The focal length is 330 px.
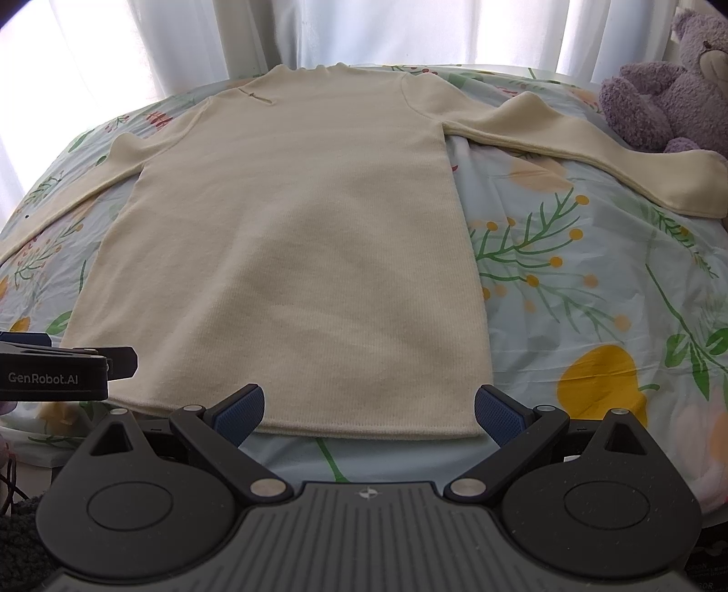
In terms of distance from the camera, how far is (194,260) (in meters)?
0.263

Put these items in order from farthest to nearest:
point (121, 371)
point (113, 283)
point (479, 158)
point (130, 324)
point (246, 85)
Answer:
point (246, 85), point (479, 158), point (113, 283), point (130, 324), point (121, 371)

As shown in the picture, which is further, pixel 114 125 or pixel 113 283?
pixel 114 125

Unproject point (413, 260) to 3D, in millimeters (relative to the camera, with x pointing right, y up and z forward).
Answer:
(33, 34, 248)

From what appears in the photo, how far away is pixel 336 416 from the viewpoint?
19.1cm

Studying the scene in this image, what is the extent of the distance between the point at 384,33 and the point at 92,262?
0.614 metres

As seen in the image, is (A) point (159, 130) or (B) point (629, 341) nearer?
(B) point (629, 341)

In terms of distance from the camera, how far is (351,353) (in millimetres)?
212

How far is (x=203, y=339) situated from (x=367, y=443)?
0.427 ft

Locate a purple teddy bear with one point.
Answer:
(659, 86)

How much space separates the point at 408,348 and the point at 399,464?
7.2 centimetres

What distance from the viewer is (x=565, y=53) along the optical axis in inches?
17.45

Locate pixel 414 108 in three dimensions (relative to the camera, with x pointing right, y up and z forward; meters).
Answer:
(0.059, 0.248, 0.372)

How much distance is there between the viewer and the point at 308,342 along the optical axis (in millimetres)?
217

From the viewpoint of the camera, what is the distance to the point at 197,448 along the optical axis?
6.6 cm

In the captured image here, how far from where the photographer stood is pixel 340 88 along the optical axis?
0.426m

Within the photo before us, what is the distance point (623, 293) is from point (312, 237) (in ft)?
0.836

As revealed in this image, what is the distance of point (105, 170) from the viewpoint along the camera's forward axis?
15.69 inches
